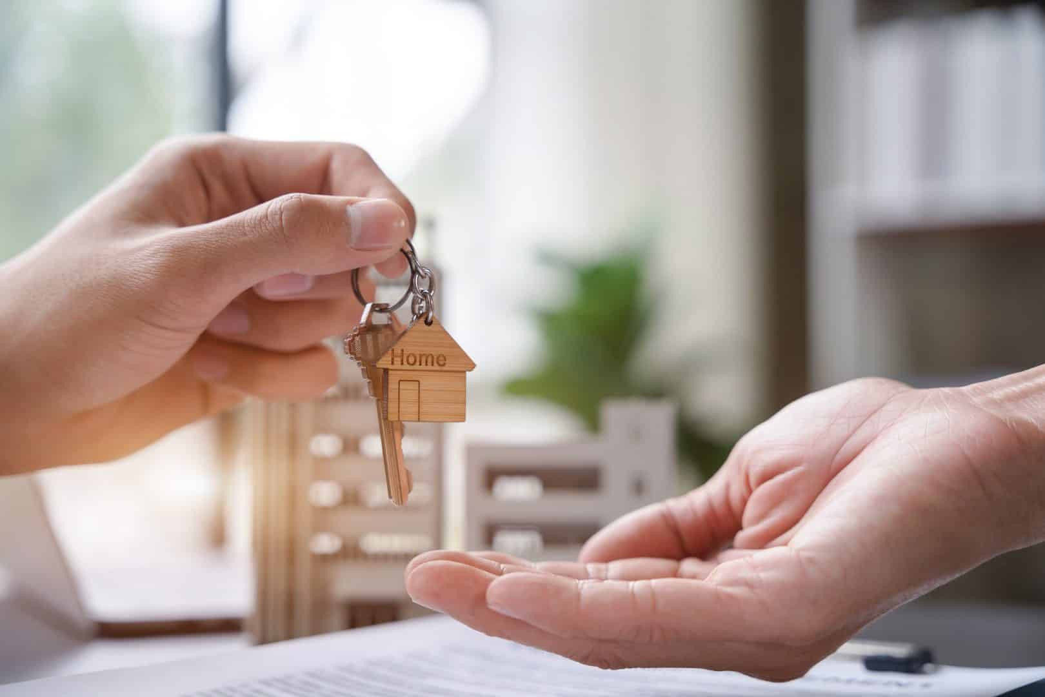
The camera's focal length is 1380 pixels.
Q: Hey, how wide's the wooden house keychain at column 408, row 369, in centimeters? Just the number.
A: 3.3
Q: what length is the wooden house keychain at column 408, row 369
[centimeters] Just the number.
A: 7.6
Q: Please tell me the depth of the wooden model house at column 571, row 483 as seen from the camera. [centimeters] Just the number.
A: 57.7
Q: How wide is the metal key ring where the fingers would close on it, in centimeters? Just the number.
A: 2.2
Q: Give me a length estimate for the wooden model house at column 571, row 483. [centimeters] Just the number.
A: 9.4
